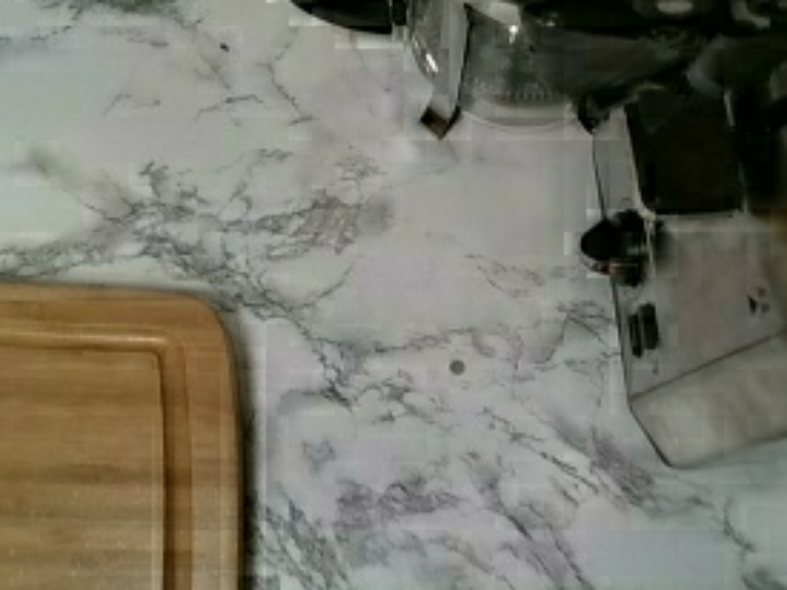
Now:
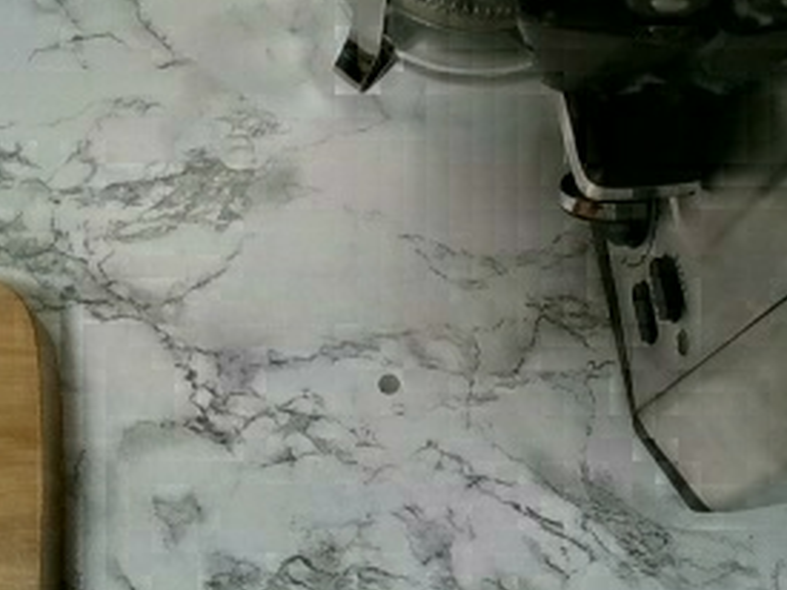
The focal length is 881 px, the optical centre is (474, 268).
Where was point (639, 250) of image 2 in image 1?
[635, 289]
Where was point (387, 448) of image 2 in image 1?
[456, 412]
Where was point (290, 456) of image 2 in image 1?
[390, 416]
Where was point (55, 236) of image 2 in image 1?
[226, 257]
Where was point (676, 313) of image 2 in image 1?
[653, 344]
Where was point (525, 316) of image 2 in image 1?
[556, 317]
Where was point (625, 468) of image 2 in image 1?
[623, 430]
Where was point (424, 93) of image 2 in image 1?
[486, 139]
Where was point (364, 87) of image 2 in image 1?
[441, 136]
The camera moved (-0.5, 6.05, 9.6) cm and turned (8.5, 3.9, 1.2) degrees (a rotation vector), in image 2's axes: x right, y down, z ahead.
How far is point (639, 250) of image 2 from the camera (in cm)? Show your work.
Same point in image 1: (635, 289)
Lens distortion: small
Without the rotation = (635, 289) rotated by (-8.5, -3.9, -1.2) degrees = (577, 418)
Disparity in y = 418 - 250 = 168 px
Pixels from centre = 418 - 268 = 150 px
Depth = (focal length × move down - pixels from centre × move ahead) / disparity = (881 × 6.05 - 150 × 9.6) / 168 = (5330.05 - 1440) / 168 = 3890.05 / 168 = 23.2 cm
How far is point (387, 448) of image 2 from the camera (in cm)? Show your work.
Same point in image 1: (456, 412)
Lens distortion: small
Without the rotation = (456, 412) rotated by (-8.5, -3.9, -1.2) degrees = (399, 552)
Disparity in y = 552 - 448 = 104 px
Pixels from centre = 552 - 268 = 284 px
Depth = (focal length × move down - pixels from centre × move ahead) / disparity = (881 × 6.05 - 284 × 9.6) / 104 = (5330.05 - 2726.4) / 104 = 2603.65 / 104 = 25.0 cm
